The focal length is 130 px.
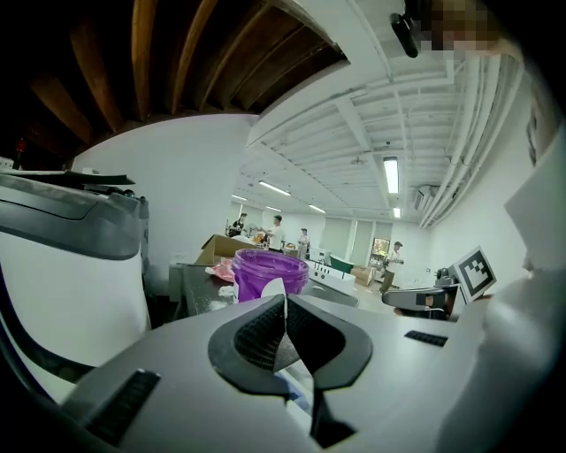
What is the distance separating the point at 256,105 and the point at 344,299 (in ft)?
7.015

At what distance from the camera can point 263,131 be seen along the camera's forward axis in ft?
5.318

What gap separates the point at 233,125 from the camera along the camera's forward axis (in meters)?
1.309

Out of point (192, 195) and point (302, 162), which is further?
point (302, 162)

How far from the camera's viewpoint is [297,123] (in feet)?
5.341

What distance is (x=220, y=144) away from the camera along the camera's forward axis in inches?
50.14

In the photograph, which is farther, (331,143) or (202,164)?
(331,143)

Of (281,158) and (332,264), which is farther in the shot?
(332,264)

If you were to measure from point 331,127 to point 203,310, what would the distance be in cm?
225.5

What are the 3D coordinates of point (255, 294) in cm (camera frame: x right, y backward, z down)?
(-4.7, -21.4, 11.4)

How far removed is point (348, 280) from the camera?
8.801ft

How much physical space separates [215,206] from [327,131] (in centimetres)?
186.2

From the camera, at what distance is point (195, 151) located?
110.1 cm

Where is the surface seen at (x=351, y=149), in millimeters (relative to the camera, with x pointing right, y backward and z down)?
(1147, -1888, -1308)

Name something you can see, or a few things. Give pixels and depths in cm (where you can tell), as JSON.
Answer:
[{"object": "spoon", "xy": [271, 289]}, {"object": "tub", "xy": [270, 270], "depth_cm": 21.8}]

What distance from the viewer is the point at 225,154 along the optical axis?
1.345m

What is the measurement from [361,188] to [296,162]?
71.12 inches

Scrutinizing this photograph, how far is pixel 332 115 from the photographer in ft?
4.392
